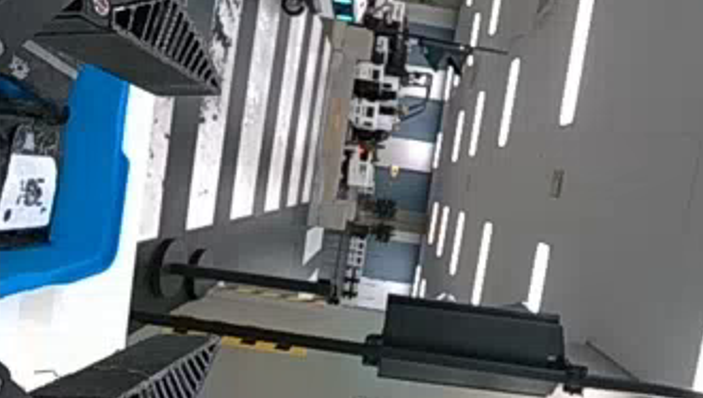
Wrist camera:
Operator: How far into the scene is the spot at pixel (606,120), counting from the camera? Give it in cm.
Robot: About 348.8 cm.
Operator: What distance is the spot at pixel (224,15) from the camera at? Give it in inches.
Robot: About 107.0 in.
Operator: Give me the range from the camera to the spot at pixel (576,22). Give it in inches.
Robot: About 173.8 in.
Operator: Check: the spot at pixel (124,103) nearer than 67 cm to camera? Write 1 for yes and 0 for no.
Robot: 1
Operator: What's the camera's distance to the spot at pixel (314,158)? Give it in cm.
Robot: About 678.6 cm.
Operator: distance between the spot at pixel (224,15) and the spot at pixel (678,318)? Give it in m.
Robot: About 2.968 m.
